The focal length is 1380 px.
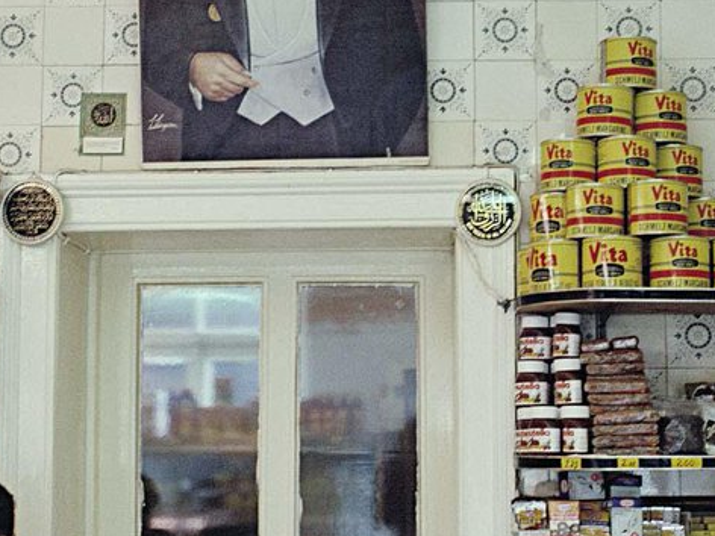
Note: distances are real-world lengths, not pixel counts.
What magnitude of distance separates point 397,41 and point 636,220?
2.96 feet

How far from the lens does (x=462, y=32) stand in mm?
4084

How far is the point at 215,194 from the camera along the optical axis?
13.3 ft

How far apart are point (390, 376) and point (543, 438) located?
0.79 m

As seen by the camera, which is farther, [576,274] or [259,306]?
[259,306]

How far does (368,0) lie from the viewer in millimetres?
4054

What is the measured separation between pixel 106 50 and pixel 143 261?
0.67m

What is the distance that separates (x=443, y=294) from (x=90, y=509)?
4.17ft

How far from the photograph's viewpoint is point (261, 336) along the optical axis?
4.35m

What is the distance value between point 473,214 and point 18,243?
1321 millimetres

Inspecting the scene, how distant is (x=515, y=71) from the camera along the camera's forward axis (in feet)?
13.3

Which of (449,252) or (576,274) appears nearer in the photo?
(576,274)

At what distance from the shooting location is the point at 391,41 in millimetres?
4036

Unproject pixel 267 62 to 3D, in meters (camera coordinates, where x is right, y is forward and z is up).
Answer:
(-0.26, 4.07, 0.60)

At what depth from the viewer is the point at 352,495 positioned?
14.0 ft

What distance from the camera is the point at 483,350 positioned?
3.92 metres

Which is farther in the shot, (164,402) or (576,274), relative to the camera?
(164,402)

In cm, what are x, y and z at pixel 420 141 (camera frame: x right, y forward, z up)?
(18, 400, 36)

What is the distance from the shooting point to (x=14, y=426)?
4.02m

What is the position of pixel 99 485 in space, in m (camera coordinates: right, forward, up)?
(-0.80, 4.29, -0.67)

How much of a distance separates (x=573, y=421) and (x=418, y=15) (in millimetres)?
1273
